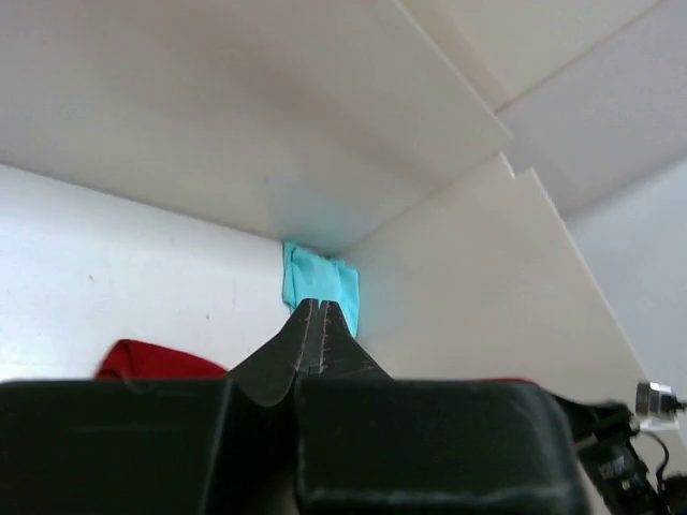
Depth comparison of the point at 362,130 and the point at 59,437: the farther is the point at 362,130.
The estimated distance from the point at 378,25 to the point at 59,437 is 65.5 cm.
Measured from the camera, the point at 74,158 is 65.8 cm away.
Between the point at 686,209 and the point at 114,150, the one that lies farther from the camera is the point at 686,209.
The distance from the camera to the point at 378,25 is 58.3 cm.
